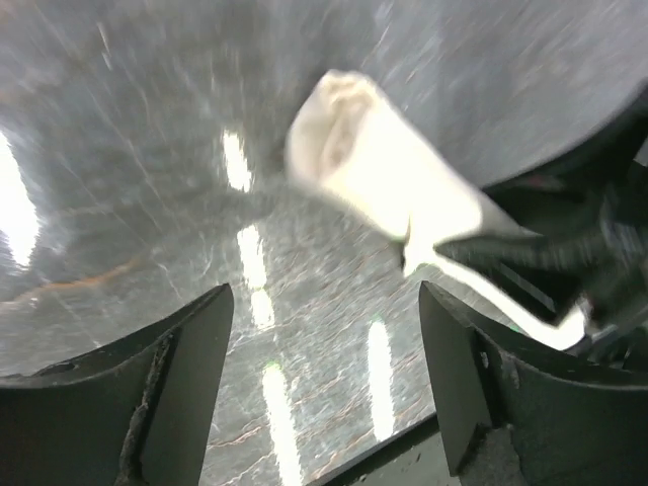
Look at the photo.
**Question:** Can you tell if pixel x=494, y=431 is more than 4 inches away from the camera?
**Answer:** nope

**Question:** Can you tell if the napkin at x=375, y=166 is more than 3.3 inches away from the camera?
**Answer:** yep

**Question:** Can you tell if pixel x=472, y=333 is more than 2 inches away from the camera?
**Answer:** yep

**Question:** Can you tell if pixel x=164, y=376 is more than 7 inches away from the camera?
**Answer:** nope

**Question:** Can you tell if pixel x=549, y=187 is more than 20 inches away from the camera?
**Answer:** nope

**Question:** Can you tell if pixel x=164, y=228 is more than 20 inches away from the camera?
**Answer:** nope

